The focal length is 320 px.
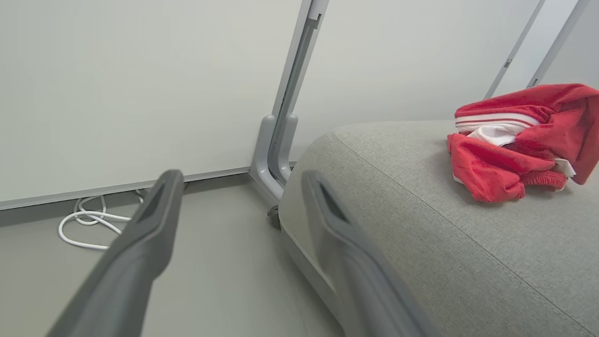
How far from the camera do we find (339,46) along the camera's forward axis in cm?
83.7

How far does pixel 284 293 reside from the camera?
0.668 metres

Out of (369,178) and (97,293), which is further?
(369,178)

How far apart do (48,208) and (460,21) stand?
1.311m

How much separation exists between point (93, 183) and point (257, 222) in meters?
0.401

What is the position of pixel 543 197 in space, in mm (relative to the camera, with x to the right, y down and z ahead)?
(346, 41, 495)

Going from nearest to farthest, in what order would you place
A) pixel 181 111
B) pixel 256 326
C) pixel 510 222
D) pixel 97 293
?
1. pixel 97 293
2. pixel 510 222
3. pixel 256 326
4. pixel 181 111

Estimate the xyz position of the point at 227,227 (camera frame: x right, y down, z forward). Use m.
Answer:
(-0.178, 0.148, 0.776)

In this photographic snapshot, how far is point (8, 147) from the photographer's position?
48.6 cm

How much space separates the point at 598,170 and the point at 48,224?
1122 millimetres

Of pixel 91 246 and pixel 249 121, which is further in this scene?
pixel 249 121

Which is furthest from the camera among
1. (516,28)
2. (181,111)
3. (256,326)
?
(516,28)

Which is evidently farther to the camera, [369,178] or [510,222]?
[369,178]

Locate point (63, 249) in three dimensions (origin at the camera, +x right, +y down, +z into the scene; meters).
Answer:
(-0.473, 0.165, 0.577)

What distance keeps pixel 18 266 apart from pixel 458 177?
2.474ft

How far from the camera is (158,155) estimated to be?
0.690 metres

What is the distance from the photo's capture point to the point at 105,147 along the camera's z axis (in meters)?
0.600

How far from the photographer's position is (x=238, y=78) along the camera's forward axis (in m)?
0.707

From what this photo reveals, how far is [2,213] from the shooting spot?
0.591 m

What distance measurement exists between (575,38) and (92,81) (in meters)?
1.656

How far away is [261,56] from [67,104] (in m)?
0.413

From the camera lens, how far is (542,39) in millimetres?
1359

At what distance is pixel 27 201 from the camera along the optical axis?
55.6 cm
